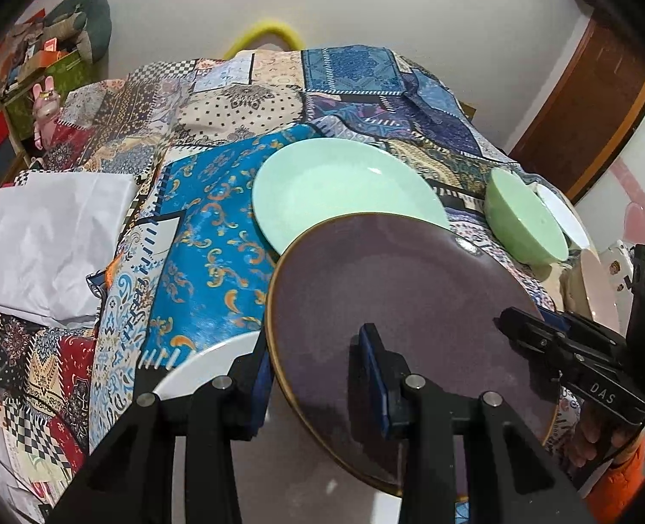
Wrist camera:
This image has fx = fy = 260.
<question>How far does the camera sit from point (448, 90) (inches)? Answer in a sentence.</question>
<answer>The camera sees point (448, 90) at a depth of 25.2 inches.</answer>
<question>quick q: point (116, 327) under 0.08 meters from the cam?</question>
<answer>nope</answer>
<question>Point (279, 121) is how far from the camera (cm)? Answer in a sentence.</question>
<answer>Point (279, 121) sits 40.8 centimeters from the camera.</answer>
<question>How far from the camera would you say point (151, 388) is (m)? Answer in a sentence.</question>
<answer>The camera is separated from point (151, 388) by 0.123 meters.</answer>
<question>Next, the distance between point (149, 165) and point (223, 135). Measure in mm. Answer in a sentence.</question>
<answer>The estimated distance from point (223, 135) to point (149, 165) is 161 millimeters.</answer>
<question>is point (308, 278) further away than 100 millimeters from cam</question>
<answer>yep</answer>
